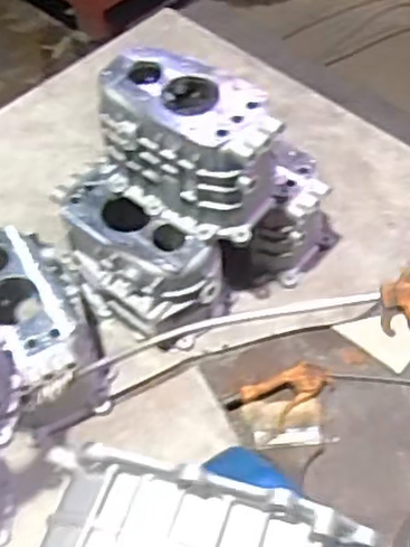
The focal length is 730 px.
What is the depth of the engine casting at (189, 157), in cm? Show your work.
Endpoints: (205, 64), (205, 233)
Actual span ~ 22.8 cm
Span in the image = 233 - 64 = 169 px
Depth = focal length * actual span / span in the image = 730 * 22.8 / 169 = 98.5 cm
